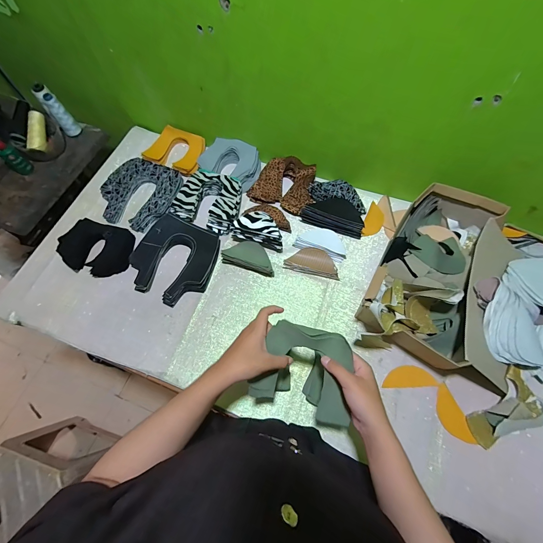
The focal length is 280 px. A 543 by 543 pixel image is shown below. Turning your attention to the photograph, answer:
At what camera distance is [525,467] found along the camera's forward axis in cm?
48.0

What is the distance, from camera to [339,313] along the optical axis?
1.963ft

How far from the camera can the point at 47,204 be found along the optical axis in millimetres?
723

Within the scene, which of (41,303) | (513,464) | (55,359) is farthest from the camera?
(55,359)

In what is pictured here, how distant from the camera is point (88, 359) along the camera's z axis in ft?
4.059

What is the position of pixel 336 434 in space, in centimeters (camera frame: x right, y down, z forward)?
(11.8, 29.7, 50.5)

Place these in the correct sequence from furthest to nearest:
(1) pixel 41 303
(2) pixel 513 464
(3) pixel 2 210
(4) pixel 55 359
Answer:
(4) pixel 55 359
(3) pixel 2 210
(1) pixel 41 303
(2) pixel 513 464

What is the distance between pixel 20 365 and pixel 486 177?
1.841m

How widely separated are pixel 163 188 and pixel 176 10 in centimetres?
34.5

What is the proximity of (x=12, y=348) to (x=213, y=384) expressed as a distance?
1464 mm

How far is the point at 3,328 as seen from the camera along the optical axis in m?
1.306

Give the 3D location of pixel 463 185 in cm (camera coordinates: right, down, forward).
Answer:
(41.6, -18.7, 60.2)

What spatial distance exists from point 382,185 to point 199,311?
1.729 ft

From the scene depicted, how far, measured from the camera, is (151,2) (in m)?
0.506

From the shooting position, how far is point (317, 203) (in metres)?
0.668

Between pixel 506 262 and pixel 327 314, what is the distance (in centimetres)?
38.2

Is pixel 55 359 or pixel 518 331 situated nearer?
pixel 518 331

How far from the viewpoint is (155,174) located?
71.9 centimetres

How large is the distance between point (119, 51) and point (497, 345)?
3.271 feet

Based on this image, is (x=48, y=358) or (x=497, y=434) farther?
(x=48, y=358)

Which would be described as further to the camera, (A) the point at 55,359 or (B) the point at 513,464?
(A) the point at 55,359

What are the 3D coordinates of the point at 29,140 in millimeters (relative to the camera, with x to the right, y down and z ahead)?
(-644, -350, 725)

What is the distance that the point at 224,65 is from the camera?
0.552 meters
